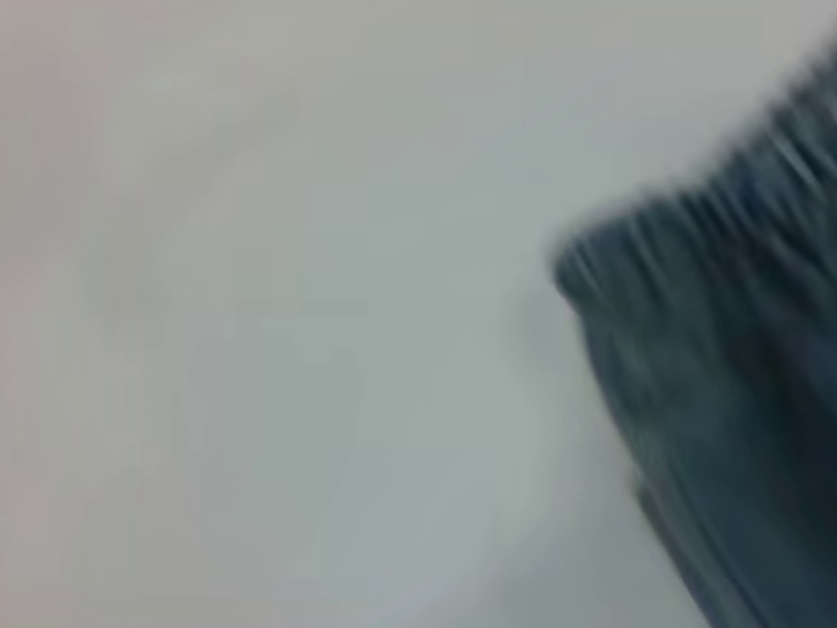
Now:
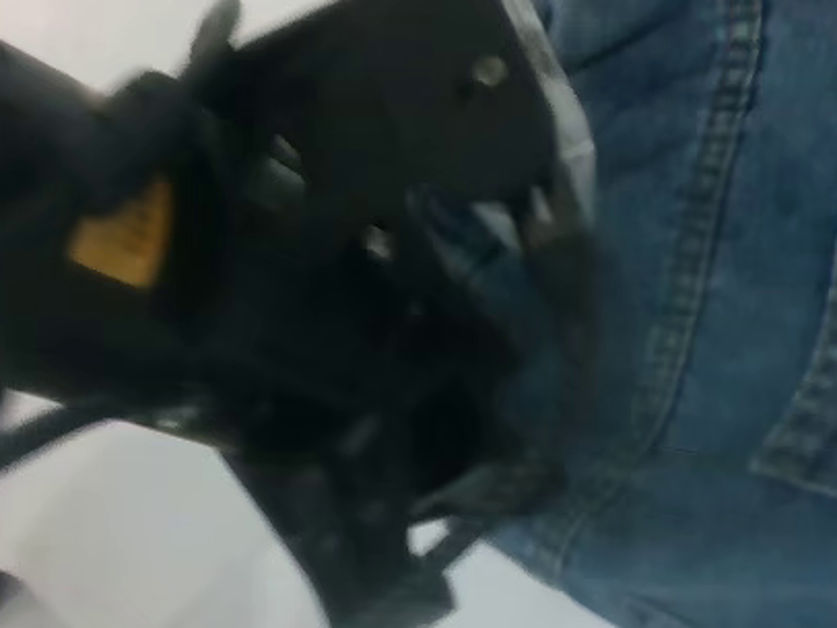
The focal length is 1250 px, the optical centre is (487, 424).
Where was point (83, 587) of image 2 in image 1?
out of view
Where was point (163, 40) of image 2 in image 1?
[329, 229]
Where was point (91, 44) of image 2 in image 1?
[234, 222]
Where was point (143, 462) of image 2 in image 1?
out of view
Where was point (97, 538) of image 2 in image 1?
out of view
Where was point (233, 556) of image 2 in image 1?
out of view
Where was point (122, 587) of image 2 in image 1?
out of view
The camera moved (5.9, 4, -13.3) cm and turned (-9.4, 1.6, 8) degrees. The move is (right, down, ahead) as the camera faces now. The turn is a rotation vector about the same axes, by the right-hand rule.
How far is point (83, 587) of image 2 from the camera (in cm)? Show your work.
Match in image 1: out of view, so can't triangulate
Depth by eye ≈ 54.1 cm
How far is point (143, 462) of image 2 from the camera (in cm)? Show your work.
Match in image 1: out of view, so can't triangulate
Depth by eye ≈ 51.9 cm
